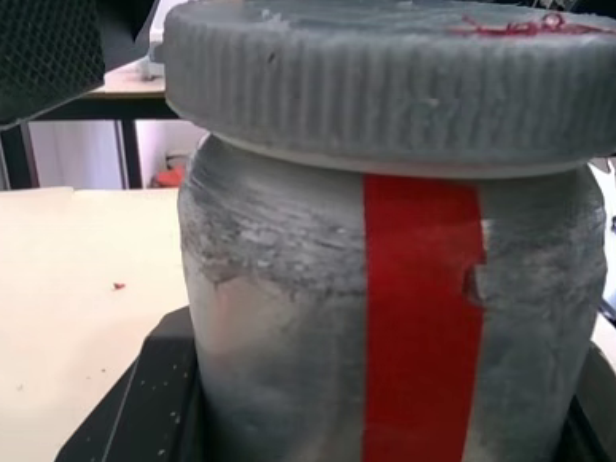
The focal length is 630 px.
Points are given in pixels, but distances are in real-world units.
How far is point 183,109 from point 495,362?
39 millimetres

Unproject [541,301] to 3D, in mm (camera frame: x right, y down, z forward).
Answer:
(22, 7, 58)

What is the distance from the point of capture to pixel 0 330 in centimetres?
38.3

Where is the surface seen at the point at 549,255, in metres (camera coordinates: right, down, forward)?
(0.022, 0.002, 0.058)

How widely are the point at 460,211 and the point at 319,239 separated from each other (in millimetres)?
13

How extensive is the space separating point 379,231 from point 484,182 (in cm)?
1.0

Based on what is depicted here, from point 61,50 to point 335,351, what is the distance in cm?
5.1

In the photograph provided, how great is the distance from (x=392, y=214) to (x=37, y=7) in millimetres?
47

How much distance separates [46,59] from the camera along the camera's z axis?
76 mm

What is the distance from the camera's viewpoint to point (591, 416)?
65mm

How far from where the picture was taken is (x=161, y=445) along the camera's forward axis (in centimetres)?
6.1

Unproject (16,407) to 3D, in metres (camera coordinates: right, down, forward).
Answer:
(-0.146, 0.088, 0.309)

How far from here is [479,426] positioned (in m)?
0.06

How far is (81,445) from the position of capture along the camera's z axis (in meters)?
0.06

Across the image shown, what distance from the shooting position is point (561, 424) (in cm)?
6.6

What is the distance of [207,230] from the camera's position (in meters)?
0.06

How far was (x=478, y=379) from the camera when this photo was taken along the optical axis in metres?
0.06
